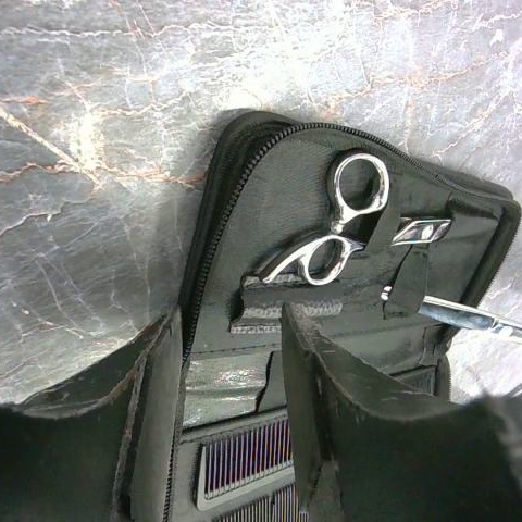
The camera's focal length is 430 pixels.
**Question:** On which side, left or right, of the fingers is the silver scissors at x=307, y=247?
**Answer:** right

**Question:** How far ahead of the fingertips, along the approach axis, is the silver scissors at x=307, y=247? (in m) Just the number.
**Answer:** 0.029

